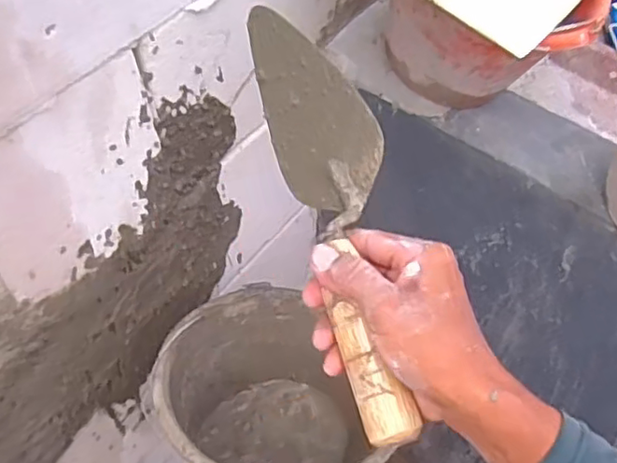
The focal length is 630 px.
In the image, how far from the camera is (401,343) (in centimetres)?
33.7

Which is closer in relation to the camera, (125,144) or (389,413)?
(389,413)

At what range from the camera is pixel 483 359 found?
0.340m

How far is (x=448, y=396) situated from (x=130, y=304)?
0.415 meters

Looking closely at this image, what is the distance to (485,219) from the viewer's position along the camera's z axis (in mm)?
779

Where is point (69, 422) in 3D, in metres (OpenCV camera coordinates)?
(-0.250, 0.201, 0.674)

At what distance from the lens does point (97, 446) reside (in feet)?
2.464

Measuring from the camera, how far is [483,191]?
75.1cm

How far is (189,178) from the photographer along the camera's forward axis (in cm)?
64.2

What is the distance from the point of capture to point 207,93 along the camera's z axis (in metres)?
0.602

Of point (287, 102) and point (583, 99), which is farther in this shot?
point (583, 99)

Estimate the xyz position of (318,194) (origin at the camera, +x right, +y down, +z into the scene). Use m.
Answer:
(0.008, -0.027, 0.461)

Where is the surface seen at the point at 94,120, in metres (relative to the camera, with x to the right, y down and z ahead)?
(-0.165, -0.086, 0.497)

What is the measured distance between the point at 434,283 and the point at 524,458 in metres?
0.107

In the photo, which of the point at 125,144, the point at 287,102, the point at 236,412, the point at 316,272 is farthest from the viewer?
the point at 236,412

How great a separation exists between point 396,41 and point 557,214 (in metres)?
0.265

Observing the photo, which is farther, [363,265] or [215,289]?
[215,289]

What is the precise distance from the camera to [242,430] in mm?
742

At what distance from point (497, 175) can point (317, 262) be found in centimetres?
40.5

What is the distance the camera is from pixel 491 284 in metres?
0.855

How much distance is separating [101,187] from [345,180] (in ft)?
0.731

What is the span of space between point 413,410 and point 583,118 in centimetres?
62.8

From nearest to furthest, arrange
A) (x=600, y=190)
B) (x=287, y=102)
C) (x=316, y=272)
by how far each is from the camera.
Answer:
1. (x=316, y=272)
2. (x=287, y=102)
3. (x=600, y=190)
